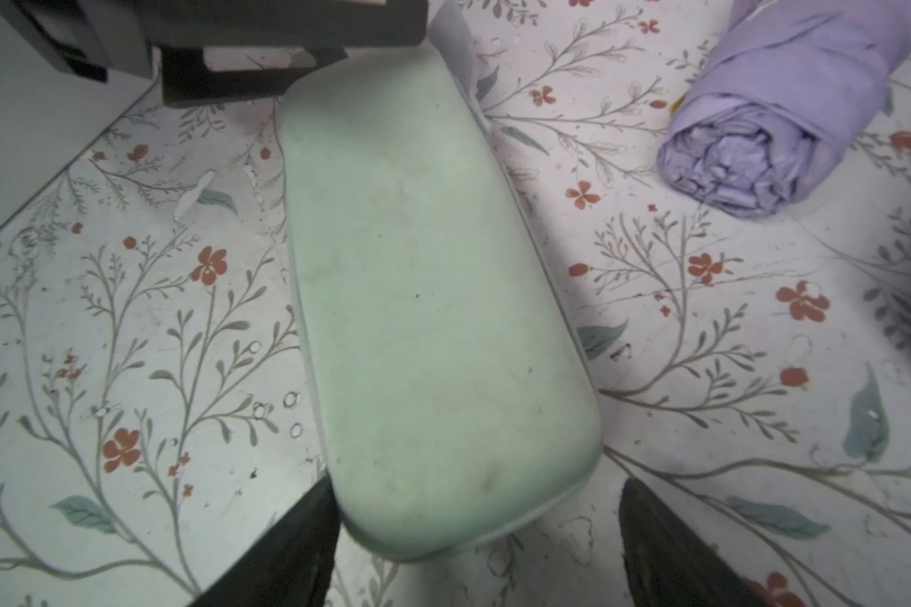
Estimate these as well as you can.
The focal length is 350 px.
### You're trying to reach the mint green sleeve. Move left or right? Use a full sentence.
In this image, the mint green sleeve sits on the gripper's left.

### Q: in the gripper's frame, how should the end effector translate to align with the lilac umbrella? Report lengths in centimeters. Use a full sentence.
In its own frame, the gripper should go toward the lilac umbrella by 10.0 cm to the right and 9.1 cm up.

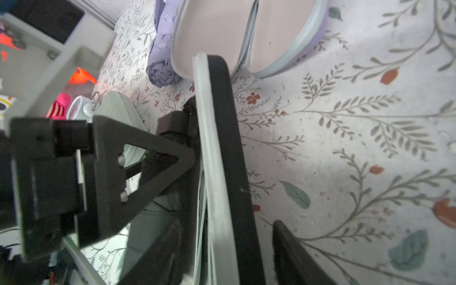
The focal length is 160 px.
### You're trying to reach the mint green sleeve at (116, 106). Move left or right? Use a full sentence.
In this image, the mint green sleeve at (116, 106) sits on the gripper's left.

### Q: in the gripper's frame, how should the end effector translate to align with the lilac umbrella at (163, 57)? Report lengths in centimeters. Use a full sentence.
In its own frame, the gripper should go toward the lilac umbrella at (163, 57) by 9.2 cm to the left and 8.4 cm up.

